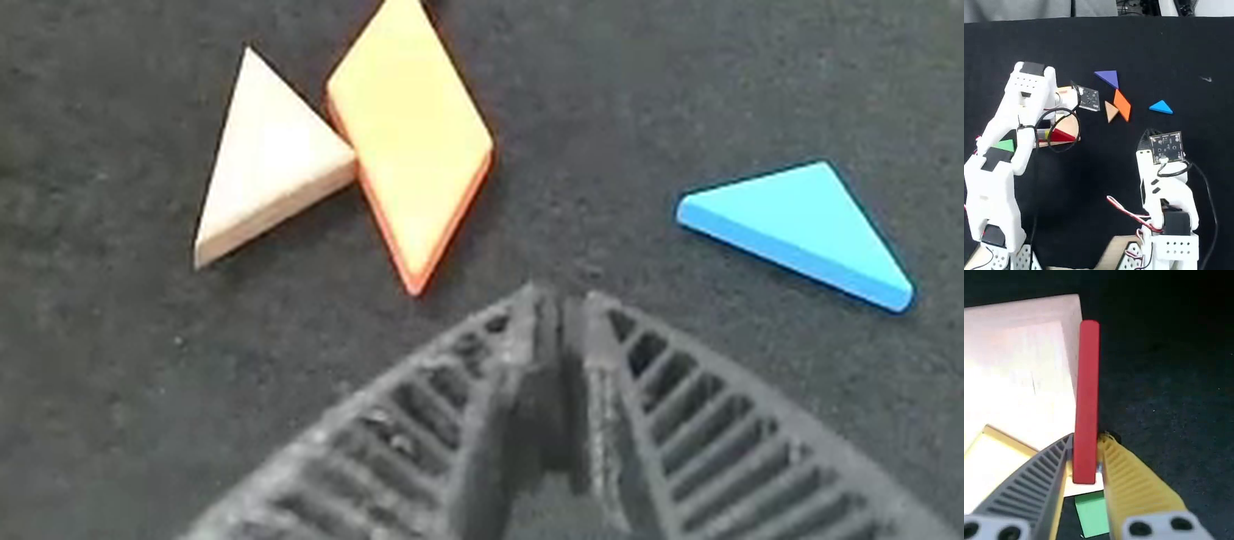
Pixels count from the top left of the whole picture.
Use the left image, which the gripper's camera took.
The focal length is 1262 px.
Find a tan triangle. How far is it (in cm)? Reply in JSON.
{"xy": [271, 163], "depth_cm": 23.5}
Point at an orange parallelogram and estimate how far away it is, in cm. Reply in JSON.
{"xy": [413, 135], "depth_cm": 24.8}
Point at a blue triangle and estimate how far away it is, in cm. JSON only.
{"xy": [797, 234], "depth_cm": 24.9}
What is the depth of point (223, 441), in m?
0.204
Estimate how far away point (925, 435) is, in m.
0.236
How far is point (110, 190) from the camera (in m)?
0.231
